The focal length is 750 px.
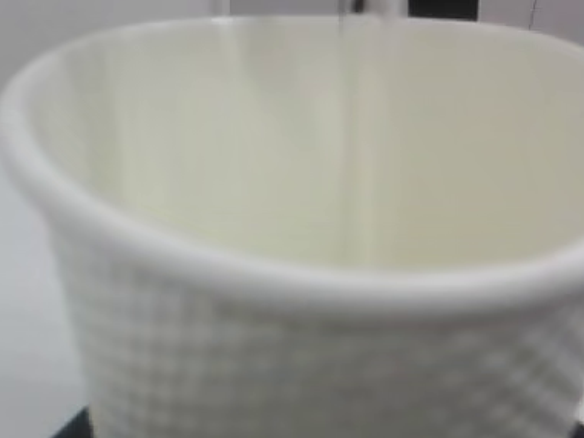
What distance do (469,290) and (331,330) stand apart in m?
0.011

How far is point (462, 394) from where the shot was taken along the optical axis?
2.41 inches

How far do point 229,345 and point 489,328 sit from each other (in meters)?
0.020

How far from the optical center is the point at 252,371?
6.0 cm

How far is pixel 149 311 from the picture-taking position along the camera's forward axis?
62 millimetres

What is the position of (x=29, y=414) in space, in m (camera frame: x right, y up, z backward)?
(-0.116, -0.087, -0.336)

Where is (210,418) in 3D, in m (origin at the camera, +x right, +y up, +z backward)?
(-0.007, -0.017, -0.065)

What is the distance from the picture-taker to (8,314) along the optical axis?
40.2cm

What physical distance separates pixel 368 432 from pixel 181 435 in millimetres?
17

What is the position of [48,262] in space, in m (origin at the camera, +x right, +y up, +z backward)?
(-0.144, -0.026, -0.449)

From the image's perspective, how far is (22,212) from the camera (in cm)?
50.4

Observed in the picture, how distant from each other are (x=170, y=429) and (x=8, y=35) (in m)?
0.805

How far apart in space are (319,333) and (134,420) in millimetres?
25

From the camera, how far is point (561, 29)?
1.544 metres

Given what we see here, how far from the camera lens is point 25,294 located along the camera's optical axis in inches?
16.49

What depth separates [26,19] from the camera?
81.5cm

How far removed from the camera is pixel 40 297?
16.41 inches
